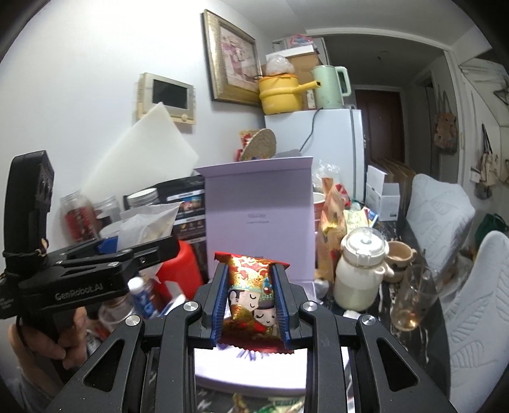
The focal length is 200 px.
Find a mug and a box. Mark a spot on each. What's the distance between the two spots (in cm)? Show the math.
Mug: pixel (401, 254), depth ≈ 37.0 cm
Box: pixel (258, 203), depth ≈ 38.5 cm
Gap across the image ≈ 37.4 cm
Depth gap = 38.5 − 37.0 = 1.5 cm
Straight-line distance = √(gap across the image² + depth gap²) = √(37.4² + 1.5²) = 37.4 cm
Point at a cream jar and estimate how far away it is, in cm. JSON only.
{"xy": [363, 270], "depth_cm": 28.4}
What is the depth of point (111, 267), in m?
0.089
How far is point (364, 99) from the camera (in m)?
2.653
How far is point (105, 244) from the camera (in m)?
0.163
